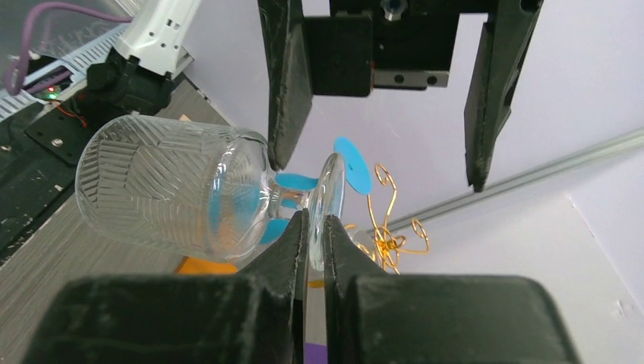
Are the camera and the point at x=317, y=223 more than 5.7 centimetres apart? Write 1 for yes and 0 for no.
1
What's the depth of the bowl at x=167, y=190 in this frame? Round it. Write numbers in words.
Fourteen centimetres.
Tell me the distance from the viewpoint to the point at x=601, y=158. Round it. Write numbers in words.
Eighty centimetres.
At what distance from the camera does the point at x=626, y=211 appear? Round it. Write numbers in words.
Seventy centimetres.
